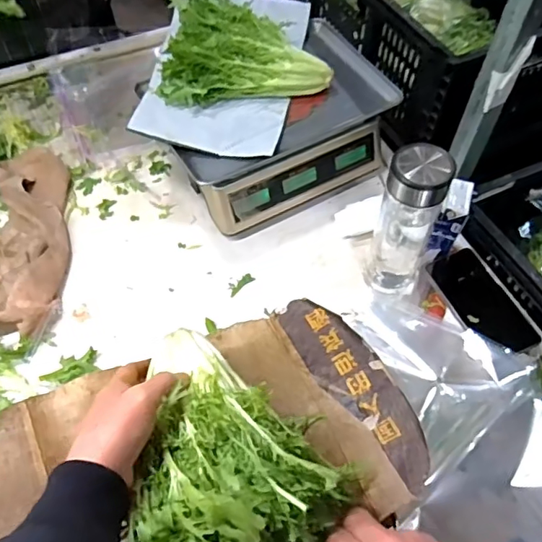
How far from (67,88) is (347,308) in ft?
2.22

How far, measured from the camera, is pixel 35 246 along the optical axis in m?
0.72

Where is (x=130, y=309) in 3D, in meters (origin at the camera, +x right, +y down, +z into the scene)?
(-0.192, 0.053, 0.702)

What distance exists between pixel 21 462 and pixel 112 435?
6.17 inches

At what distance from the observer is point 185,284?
2.384ft

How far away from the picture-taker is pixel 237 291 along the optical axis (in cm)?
72.0

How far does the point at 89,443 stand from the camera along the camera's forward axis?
14.32 inches

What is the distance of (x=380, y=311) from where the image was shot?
67.4 centimetres

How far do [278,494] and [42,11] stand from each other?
0.92m

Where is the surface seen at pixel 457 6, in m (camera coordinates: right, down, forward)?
(0.353, -0.498, 1.026)

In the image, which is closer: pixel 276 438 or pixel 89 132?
pixel 276 438

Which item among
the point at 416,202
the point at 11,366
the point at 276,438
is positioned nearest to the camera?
the point at 276,438

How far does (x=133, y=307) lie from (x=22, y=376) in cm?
16.2

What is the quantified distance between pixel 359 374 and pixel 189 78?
1.590ft

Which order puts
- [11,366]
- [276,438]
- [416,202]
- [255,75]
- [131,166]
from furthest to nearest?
[131,166] > [255,75] > [11,366] > [416,202] > [276,438]

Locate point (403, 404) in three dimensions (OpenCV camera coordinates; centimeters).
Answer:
(12.3, 12.4, 47.0)

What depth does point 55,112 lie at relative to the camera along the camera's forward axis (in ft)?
3.07

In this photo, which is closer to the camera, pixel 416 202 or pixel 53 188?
pixel 416 202

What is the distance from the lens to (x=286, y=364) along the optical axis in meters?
0.51

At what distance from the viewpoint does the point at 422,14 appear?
1.05 meters

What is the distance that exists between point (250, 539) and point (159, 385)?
13.3 cm

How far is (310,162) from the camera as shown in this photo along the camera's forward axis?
0.75 meters

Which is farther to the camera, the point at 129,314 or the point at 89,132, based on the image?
the point at 89,132
